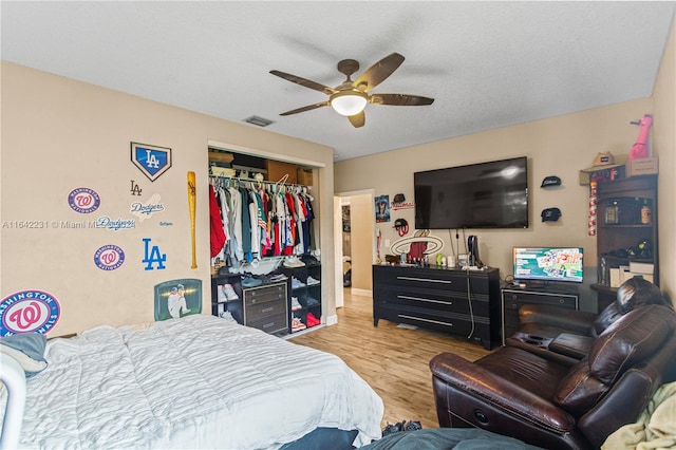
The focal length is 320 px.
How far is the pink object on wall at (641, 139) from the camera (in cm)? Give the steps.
Edges: (645, 114), (643, 158)
Physical span ≈ 38.5 cm
Span in pixels = √((645 − 643)² + (158 − 114)²) = 44 px
Depth = focal length × physical span / span in pixels = 320 × 38.5 / 44 = 280.0 cm
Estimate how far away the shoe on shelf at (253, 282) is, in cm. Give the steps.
Edges: (241, 282), (262, 281)
Physical span ≈ 24.7 cm
Span in pixels = √((262 − 241)² + (282 − 281)²) = 21 px
Depth = focal length × physical span / span in pixels = 320 × 24.7 / 21 = 376.4 cm
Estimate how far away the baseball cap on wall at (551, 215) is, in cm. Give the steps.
Edges: (540, 215), (561, 215)
Physical span ≈ 23.5 cm
Span in pixels = 561 − 540 = 21 px
Depth = focal length × physical span / span in pixels = 320 × 23.5 / 21 = 358.1 cm
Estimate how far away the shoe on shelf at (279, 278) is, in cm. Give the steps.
Edges: (269, 278), (288, 278)
Physical span ≈ 24.1 cm
Span in pixels = 288 − 269 = 19 px
Depth = focal length × physical span / span in pixels = 320 × 24.1 / 19 = 405.9 cm
